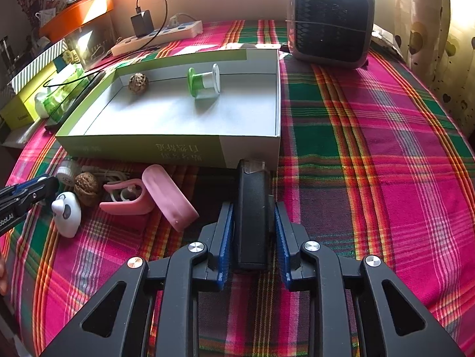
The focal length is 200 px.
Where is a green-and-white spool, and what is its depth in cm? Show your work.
Pixel: (203, 81)
Endpoints: (187, 84), (220, 80)
Size in the image = √((220 - 187)² + (84 - 80)²) = 33 px
Real size ≈ 3.4 cm
Distance = focal length × real size / size in the image = 200 × 3.4 / 33 = 20.6 cm
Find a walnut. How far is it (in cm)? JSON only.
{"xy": [138, 83], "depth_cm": 21.7}
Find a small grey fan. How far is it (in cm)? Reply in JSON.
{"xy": [330, 23], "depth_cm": 19.9}
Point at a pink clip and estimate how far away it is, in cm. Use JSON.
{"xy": [147, 196], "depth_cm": 12.3}
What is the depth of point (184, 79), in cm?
24.2
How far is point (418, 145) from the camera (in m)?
0.155
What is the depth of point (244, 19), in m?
0.466
